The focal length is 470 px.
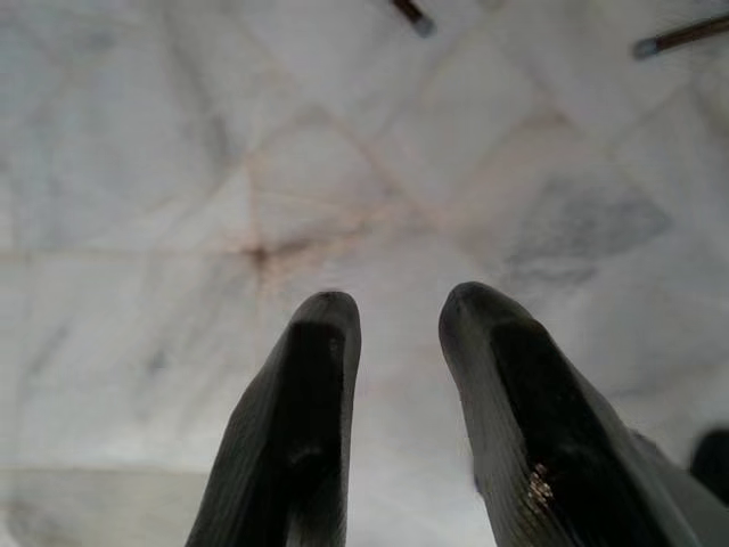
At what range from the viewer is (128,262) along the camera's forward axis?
0.75 metres

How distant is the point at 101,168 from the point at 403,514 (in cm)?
72.9

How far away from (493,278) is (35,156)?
0.80 meters

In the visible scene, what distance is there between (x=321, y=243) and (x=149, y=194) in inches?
12.55

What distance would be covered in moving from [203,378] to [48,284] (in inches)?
13.22

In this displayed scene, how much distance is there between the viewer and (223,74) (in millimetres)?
785

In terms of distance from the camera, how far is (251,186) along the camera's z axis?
0.73 m

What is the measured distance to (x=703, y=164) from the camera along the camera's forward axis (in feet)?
2.41

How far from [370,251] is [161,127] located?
430 millimetres

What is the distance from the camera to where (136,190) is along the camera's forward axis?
2.542 ft

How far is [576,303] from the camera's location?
0.64 metres

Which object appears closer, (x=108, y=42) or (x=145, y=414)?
(x=145, y=414)

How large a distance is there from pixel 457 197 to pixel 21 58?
31.71 inches

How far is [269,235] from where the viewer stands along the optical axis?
0.70 m

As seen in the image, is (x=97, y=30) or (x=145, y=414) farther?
(x=97, y=30)

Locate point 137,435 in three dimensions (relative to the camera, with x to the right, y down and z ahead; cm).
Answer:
(-33.4, 23.4, 66.9)

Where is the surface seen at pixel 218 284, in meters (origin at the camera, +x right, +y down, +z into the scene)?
(-0.226, 0.016, 0.698)

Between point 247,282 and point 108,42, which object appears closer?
point 247,282

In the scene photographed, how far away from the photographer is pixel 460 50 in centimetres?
77.5

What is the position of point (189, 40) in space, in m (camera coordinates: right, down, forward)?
(-0.309, -0.403, 0.799)

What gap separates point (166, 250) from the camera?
738mm
